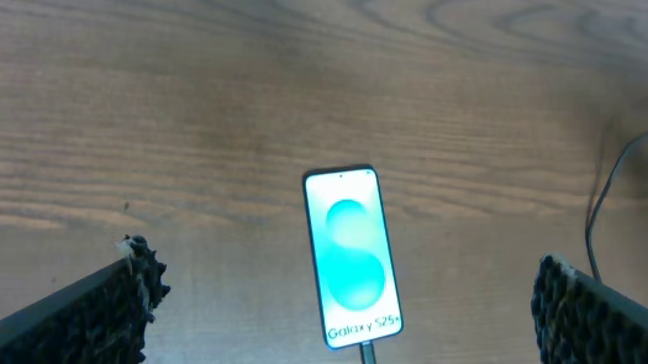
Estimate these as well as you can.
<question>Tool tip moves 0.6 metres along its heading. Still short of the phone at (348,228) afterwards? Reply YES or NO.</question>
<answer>NO</answer>
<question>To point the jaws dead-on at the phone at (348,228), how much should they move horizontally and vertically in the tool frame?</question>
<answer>left 0.001 metres and down 0.169 metres</answer>
